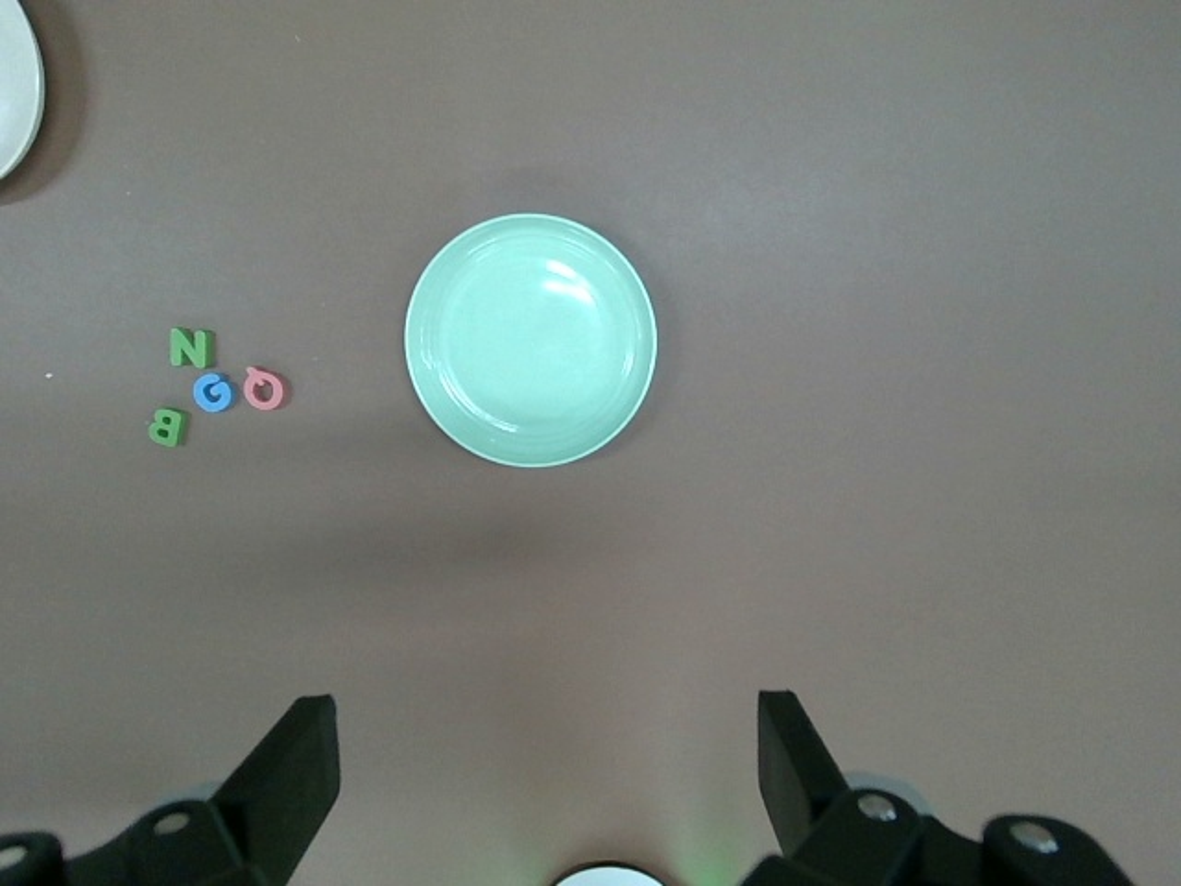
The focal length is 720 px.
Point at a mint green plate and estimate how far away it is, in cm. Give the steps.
Position in the image: (530, 323)
Opposite edges: (405, 340), (656, 340)
Size in pixels = 656 - 405 = 251 px
Real size ≈ 19.7 cm
Distance = focal length · real size / size in pixels = 720 · 19.7 / 251 = 56.5 cm
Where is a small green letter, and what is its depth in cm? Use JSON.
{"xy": [190, 346], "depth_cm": 58.4}
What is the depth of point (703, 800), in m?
0.663
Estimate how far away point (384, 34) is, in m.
0.543
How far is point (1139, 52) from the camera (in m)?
0.534
